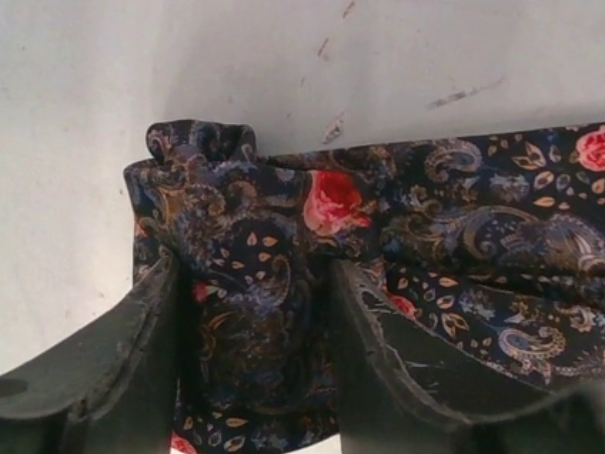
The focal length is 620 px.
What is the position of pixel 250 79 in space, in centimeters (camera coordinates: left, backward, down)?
(1.4, -16.6, -4.1)

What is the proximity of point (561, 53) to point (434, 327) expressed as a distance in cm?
6.9

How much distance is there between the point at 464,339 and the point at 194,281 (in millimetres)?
65

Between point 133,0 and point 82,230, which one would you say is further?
point 82,230

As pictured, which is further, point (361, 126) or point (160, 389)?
point (361, 126)

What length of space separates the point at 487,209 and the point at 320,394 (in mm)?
58

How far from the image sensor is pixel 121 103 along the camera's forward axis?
18.5 cm

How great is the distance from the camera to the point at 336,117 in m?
0.159

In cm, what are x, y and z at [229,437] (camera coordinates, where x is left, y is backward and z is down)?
(1.7, -13.8, 4.7)

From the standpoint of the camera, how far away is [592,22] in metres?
0.133

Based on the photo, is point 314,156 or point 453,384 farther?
point 314,156

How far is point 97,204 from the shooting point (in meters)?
0.197

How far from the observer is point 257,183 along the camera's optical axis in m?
0.132

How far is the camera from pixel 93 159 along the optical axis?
0.194m

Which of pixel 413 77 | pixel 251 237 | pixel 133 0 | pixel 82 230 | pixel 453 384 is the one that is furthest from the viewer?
pixel 82 230

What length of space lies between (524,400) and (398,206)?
0.287 feet

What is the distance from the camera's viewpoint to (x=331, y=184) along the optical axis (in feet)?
0.469

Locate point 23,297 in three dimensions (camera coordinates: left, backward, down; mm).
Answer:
(102, -220, 26)

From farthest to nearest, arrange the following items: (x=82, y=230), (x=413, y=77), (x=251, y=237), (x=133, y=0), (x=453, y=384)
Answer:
(x=82, y=230) > (x=133, y=0) > (x=413, y=77) > (x=251, y=237) > (x=453, y=384)

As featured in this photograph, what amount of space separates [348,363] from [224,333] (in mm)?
32

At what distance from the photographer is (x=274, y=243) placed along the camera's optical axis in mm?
130

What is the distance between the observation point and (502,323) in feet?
0.476

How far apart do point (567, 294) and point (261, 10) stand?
0.103m
